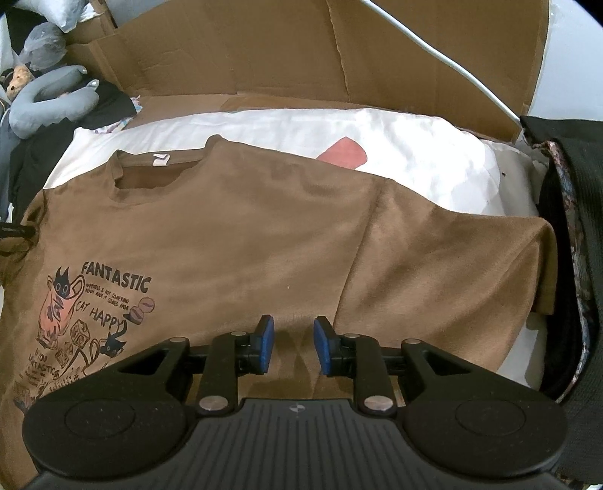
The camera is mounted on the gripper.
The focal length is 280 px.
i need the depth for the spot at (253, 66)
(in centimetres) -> The spot at (253, 66) sits about 36.4 centimetres away.
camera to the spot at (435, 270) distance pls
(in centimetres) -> Depth: 17.2 centimetres.
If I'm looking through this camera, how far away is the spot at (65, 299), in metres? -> I'd estimate 0.251 metres.
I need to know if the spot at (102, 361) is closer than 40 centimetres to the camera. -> Yes
